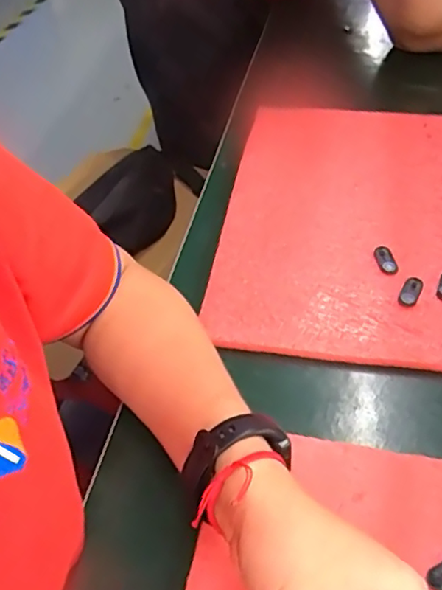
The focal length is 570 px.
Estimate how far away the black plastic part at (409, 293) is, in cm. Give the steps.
Edge pixels: (417, 277), (404, 306)
Actual span: about 2.4 cm
Apparent span = sqrt((417 - 404)^2 + (306 - 277)^2) = 32 px
Distance from the camera = focal length * actual span / apparent span = 570 * 2.4 / 32 = 42.8 cm
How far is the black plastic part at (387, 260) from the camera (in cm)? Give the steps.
Edge pixels: (378, 246), (392, 275)
Actual span: about 2.6 cm
Apparent span = sqrt((392 - 378)^2 + (275 - 246)^2) = 32 px
Distance from the camera = focal length * actual span / apparent span = 570 * 2.6 / 32 = 46.3 cm
